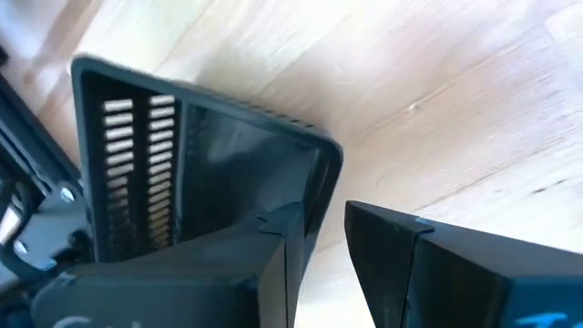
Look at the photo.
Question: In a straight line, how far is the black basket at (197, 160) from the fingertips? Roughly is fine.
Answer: 5 inches

